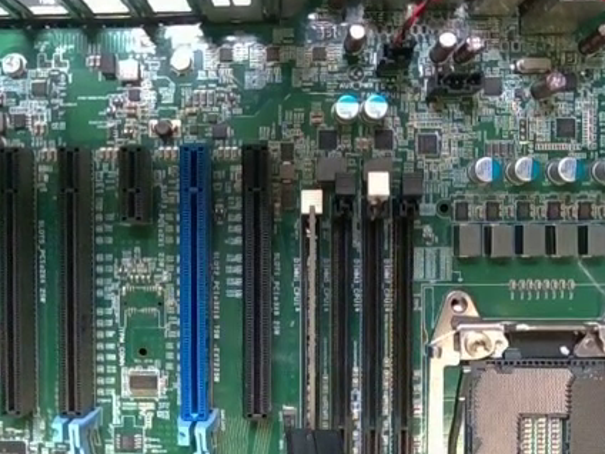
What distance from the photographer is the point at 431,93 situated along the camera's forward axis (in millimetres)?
190

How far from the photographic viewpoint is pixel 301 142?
19.3cm

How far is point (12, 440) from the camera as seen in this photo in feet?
0.62

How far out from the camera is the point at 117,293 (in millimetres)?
190

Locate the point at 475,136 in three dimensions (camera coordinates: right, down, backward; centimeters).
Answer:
(5.8, -3.1, -19.3)

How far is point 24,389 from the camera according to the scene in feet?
0.60

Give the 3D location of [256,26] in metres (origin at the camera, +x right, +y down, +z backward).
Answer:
(-0.016, -0.069, -0.193)

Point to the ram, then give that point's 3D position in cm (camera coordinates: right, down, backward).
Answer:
(310, 316), at (0.2, 3.0, -18.9)

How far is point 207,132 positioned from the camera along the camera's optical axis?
192 millimetres

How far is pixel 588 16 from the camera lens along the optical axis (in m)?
0.18

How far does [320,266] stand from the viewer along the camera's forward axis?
0.19 meters

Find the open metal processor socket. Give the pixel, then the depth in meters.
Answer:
(542, 421), 0.192 meters

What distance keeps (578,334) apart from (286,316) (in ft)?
0.32

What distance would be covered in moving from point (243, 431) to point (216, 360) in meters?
0.03

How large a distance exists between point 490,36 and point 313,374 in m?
0.13

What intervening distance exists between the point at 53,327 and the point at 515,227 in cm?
16.1
